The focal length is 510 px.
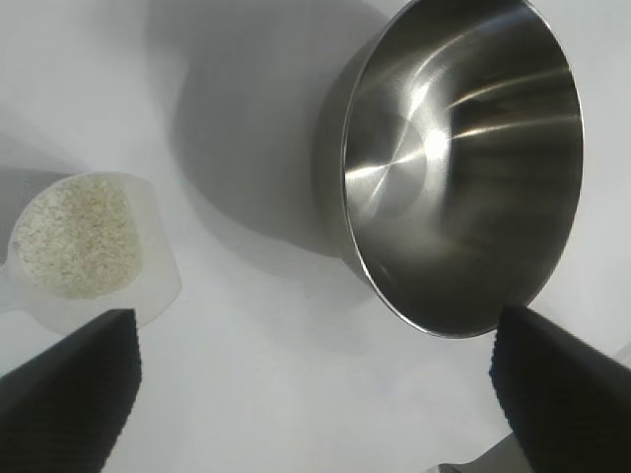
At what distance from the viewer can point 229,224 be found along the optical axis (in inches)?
13.00

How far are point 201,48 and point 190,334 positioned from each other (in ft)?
0.59

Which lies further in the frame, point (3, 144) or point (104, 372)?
point (3, 144)

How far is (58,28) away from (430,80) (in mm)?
222

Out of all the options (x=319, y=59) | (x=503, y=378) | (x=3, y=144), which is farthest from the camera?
(x=319, y=59)

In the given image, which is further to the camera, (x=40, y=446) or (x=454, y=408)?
(x=454, y=408)

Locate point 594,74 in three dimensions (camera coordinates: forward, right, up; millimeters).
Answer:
(499, 264, 145)

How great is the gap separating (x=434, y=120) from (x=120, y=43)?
208 millimetres

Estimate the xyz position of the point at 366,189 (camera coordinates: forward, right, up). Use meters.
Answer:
(0.356, 0.031, 0.024)

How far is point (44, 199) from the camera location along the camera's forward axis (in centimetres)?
22.9

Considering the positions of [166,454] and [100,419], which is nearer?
[100,419]

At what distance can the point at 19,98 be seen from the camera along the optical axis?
265mm

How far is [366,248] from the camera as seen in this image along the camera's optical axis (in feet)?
1.16

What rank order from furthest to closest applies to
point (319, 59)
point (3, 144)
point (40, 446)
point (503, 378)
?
point (319, 59) → point (3, 144) → point (503, 378) → point (40, 446)

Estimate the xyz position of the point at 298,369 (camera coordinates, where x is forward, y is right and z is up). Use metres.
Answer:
(0.372, -0.017, -0.106)

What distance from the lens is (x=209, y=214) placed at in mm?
325

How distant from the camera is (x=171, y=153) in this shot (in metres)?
0.31

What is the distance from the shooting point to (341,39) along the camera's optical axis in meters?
0.37

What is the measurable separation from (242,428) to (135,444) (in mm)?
71

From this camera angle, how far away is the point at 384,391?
418mm

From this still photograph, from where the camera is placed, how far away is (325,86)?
0.36 m

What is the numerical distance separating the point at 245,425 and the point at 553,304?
31.9cm
